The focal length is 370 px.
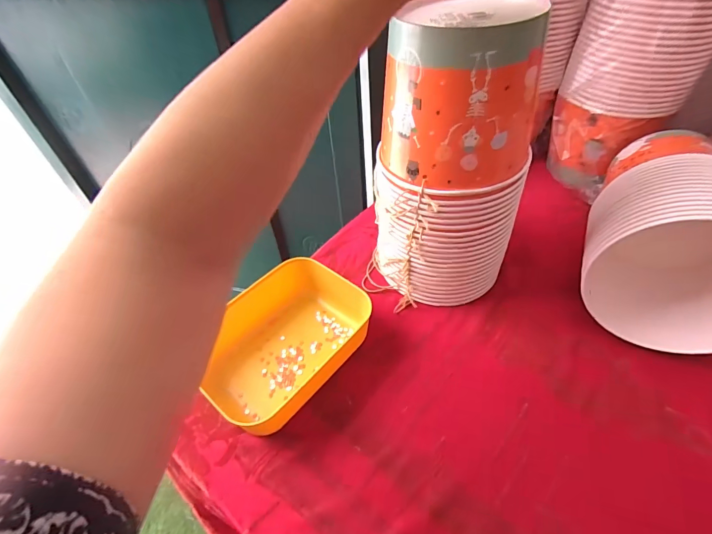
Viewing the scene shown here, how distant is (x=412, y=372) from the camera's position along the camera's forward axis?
0.419m

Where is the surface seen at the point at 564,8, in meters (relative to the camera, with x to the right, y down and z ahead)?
(0.292, -0.362, 0.515)

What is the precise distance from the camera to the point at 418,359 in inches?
16.92

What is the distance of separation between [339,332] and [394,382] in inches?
3.62

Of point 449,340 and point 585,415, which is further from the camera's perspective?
point 449,340

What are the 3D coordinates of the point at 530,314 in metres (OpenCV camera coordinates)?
(0.214, 0.059, 0.451)

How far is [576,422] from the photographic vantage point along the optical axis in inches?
14.49

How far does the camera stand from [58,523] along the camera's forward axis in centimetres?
12.3

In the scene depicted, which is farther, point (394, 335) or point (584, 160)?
point (584, 160)

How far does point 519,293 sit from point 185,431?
422mm

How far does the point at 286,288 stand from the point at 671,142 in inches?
20.53

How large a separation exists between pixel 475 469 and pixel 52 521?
0.324m

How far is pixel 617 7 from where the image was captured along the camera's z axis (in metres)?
0.457

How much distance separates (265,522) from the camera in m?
0.326

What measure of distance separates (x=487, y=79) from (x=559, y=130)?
380mm

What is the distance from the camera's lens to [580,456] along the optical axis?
34.8cm

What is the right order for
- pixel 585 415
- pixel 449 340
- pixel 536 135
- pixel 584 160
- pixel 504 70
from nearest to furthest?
pixel 504 70 → pixel 585 415 → pixel 449 340 → pixel 584 160 → pixel 536 135

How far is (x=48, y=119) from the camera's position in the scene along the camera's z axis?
81.5 centimetres

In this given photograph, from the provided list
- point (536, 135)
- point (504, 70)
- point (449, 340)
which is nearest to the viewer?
point (504, 70)

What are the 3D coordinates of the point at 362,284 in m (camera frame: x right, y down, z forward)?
(0.009, 0.025, 0.510)

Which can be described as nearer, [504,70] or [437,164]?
[504,70]

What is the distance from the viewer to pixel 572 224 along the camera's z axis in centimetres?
53.6

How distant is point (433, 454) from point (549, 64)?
576mm
